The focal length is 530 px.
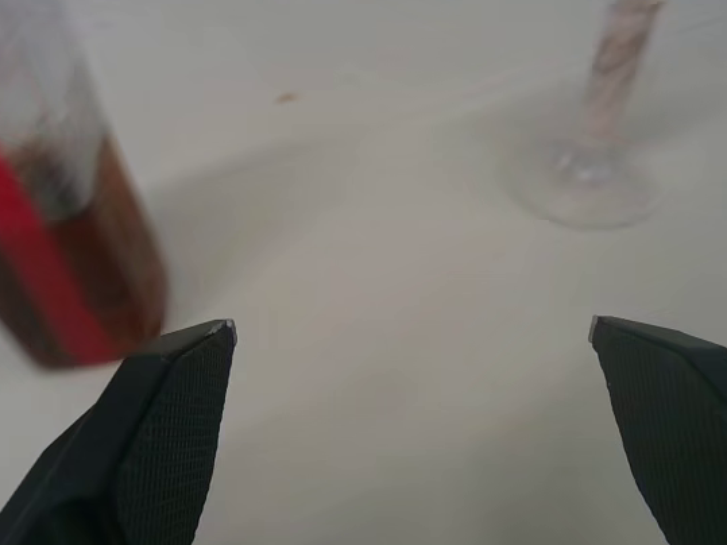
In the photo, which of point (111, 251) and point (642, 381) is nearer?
point (642, 381)

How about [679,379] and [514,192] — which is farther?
[514,192]

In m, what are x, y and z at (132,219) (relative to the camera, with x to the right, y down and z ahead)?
(-0.074, -0.017, 0.173)

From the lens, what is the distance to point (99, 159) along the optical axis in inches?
6.09

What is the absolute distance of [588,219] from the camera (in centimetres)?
20.7

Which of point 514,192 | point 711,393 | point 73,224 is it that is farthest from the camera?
point 514,192

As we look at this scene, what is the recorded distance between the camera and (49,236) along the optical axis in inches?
5.34

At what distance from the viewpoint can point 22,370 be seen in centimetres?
16.6

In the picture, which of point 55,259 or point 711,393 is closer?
point 711,393

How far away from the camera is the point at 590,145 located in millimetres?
239

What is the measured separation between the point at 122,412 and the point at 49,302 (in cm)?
10.1

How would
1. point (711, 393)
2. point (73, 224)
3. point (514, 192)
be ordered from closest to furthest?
point (711, 393), point (73, 224), point (514, 192)

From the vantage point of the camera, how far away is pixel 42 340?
157 mm

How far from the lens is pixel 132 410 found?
0.065 metres

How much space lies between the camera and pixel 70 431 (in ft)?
0.211

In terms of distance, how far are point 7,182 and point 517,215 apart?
167 mm

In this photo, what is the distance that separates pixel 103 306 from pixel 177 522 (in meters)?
0.101

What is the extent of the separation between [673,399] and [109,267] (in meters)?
0.140

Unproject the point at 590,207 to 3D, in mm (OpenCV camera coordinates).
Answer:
(91, -26, 212)

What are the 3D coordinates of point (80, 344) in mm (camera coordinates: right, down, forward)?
(-85, 22, 161)

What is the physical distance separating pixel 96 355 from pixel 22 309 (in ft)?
0.085

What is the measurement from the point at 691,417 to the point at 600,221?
14.9cm

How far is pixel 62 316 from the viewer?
5.99 inches
